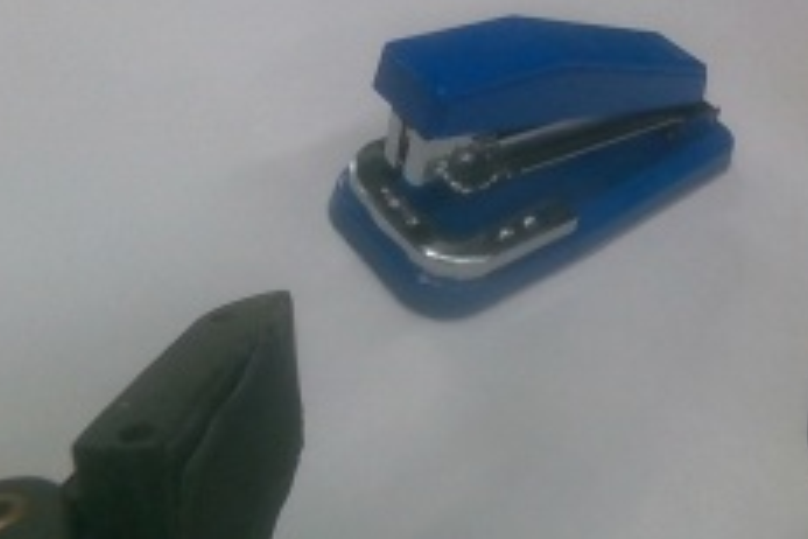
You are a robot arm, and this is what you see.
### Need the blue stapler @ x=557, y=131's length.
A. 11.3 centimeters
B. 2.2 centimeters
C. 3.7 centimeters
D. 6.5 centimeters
A. 11.3 centimeters

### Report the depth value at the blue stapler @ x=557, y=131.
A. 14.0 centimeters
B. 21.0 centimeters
B. 21.0 centimeters

